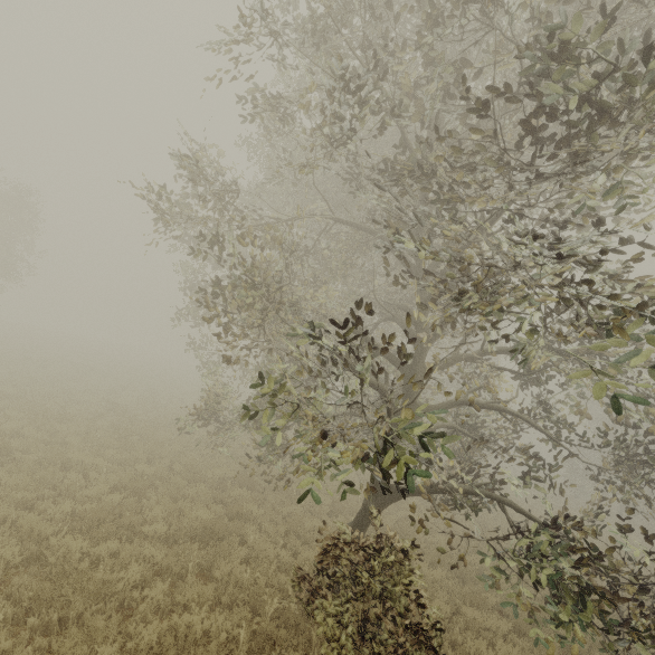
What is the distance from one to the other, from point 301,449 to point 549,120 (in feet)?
16.0

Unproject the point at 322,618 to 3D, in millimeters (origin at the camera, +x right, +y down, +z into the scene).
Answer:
(-77, 4204, 5255)

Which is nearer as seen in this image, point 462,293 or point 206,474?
point 462,293

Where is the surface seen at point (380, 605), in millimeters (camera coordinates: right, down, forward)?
(818, 4298, 5646)

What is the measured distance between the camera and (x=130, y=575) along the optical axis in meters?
6.29

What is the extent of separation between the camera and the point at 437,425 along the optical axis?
9493mm

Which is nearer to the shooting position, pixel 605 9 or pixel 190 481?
pixel 605 9

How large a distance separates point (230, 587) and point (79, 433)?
9.75 metres

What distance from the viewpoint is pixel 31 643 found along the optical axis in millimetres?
5102

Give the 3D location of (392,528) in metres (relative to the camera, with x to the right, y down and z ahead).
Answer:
(2.27, 6.97, 12.64)

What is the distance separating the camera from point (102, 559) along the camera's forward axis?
6.66 meters

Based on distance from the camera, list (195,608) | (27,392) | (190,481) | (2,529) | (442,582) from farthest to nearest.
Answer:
(27,392) > (190,481) > (442,582) > (2,529) > (195,608)

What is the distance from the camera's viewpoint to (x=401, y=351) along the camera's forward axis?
3.77 meters

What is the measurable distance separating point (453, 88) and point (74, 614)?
41.2 ft

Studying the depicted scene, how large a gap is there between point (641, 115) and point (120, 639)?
865 centimetres

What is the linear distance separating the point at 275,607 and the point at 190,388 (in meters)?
28.3

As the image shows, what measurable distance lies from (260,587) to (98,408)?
1315cm

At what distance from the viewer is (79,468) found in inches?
410

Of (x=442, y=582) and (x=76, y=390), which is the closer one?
(x=442, y=582)

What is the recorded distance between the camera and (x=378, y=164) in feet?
23.4

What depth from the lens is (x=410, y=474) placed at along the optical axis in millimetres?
3025

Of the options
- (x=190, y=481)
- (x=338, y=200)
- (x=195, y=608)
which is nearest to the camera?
(x=195, y=608)

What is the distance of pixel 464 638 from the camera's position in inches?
307
